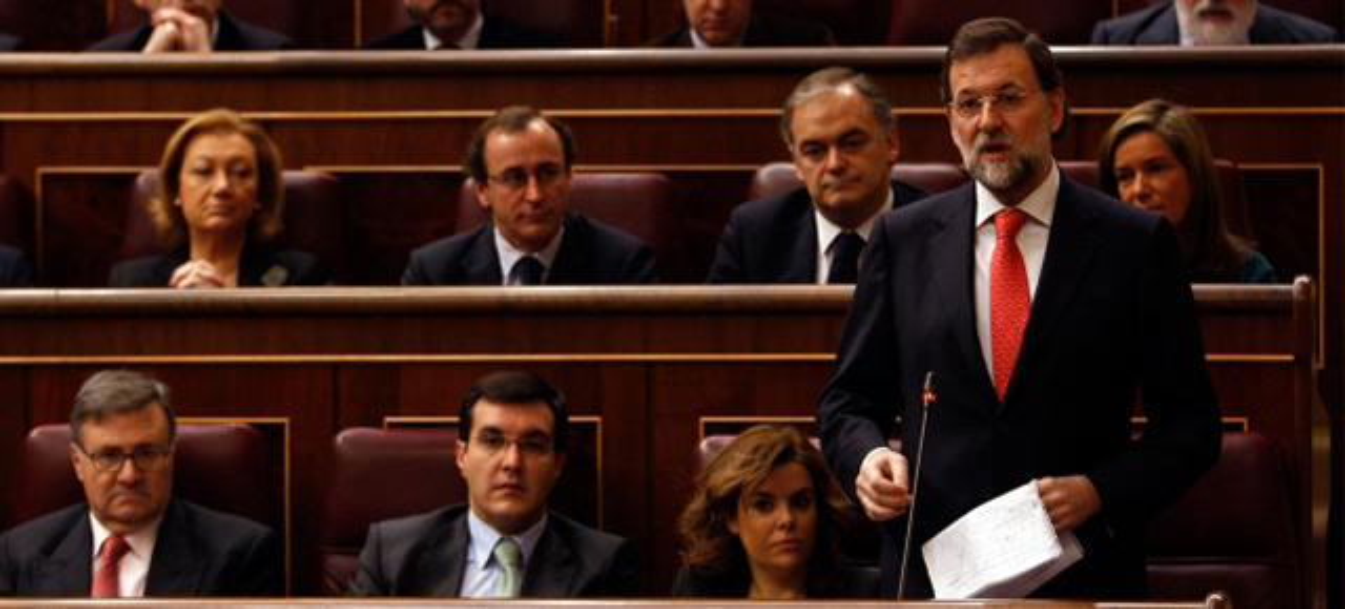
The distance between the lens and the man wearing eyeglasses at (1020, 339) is 429.0 centimetres.
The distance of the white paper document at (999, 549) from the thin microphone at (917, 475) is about 14.7 centimetres.
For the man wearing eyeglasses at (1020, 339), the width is 49.5 centimetres.
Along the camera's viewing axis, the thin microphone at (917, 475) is 413.3 centimetres out.
